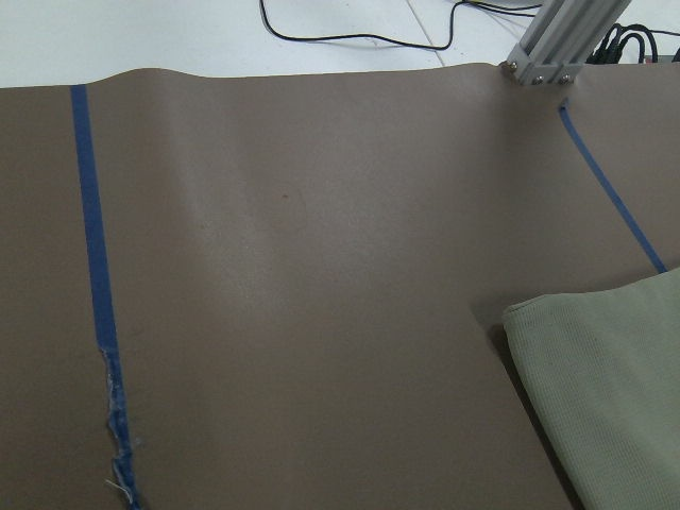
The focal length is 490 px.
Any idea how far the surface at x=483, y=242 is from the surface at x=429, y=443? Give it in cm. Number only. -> 15.1
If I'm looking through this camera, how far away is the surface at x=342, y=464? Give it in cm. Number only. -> 26.3
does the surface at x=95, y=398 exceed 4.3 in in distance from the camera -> Yep.
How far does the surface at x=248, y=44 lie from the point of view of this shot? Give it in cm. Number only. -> 56.5
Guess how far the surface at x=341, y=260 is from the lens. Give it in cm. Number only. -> 32.5
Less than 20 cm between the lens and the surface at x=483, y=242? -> Nope.
